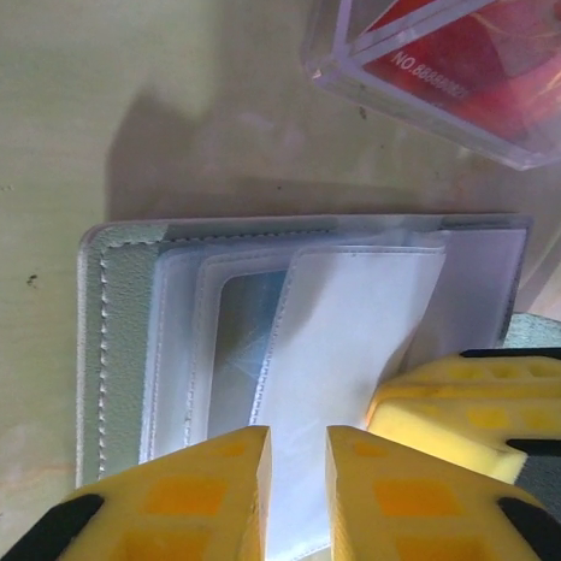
Prompt: Where does the red card @ 449,61 lie vertically with respect to the gripper's line of approach, according to the wrist camera?
Response: 6.3 cm up

Prompt: Distance the end effector must still advance to draw level with the sleeve @ 341,332?
Response: 2.7 cm

Prompt: which direction should the robot hand go, and how much, to face the sleeve @ 341,332 straight on
Response: 1.1 cm right, 0.1 cm up

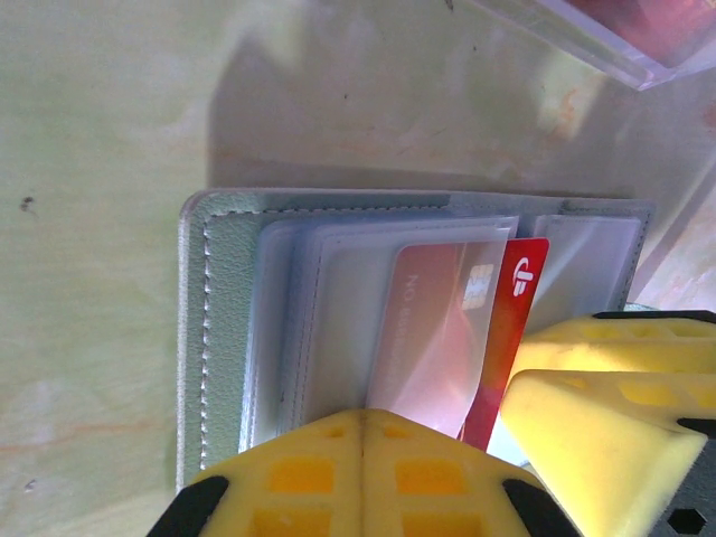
Prompt: Where does the card holder @ 225,337 lie vertically with respect to the gripper's line of approach, according to the wrist camera?
Response: 2.5 cm up

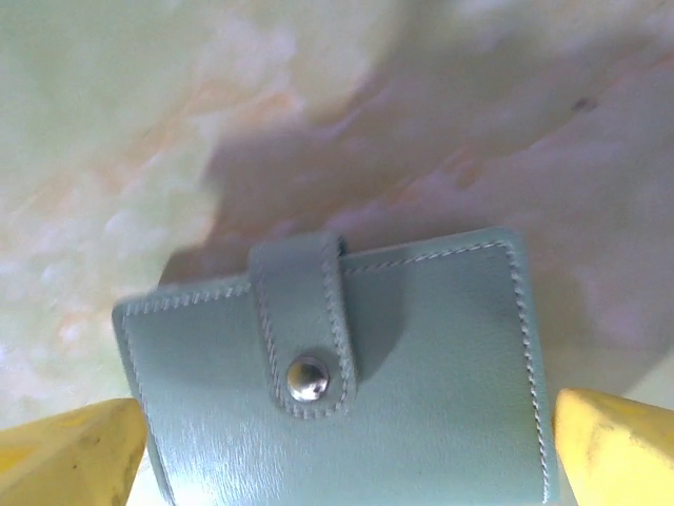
Prompt: Where does the metal stud lie vertically with respect to the gripper's line of approach, according to the wrist camera?
Response: 0.5 cm up

